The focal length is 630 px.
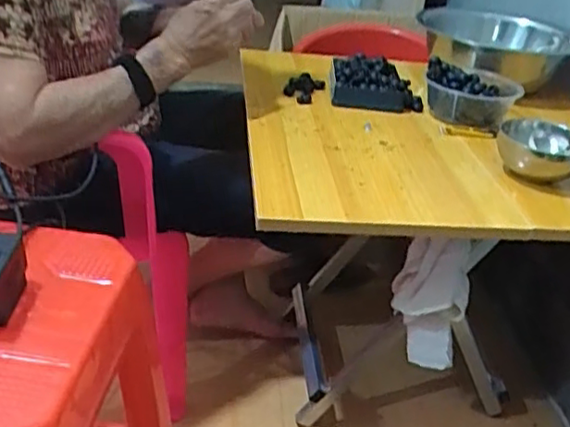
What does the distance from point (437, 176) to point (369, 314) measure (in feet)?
2.248

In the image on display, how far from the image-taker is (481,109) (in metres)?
0.906

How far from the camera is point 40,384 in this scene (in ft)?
1.554

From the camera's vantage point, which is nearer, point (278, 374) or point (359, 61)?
point (359, 61)

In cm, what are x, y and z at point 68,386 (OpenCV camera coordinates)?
(-16.6, 13.3, 48.4)

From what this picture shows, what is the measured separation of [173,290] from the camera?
106.7 cm

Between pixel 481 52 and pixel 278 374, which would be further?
pixel 278 374

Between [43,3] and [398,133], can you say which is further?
[398,133]

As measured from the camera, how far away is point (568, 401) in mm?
1095

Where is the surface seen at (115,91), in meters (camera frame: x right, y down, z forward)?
(-0.206, -0.147, 0.762)

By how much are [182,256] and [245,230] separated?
0.407 ft

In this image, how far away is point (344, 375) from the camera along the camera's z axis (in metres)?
1.032

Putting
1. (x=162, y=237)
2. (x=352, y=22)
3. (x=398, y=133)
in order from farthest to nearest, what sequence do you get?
(x=352, y=22) → (x=162, y=237) → (x=398, y=133)

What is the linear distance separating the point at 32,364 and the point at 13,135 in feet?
1.200

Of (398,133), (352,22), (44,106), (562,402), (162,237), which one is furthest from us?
(352,22)

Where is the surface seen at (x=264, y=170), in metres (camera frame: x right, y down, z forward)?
(-0.026, -0.054, 0.786)

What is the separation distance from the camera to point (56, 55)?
2.598 ft

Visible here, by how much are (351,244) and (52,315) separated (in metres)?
0.748

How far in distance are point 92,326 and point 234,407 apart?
0.606 m

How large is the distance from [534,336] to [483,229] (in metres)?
0.577

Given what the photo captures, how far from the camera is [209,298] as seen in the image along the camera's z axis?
1.159 m

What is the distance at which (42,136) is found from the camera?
73.8 cm

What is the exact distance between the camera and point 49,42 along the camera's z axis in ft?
2.554
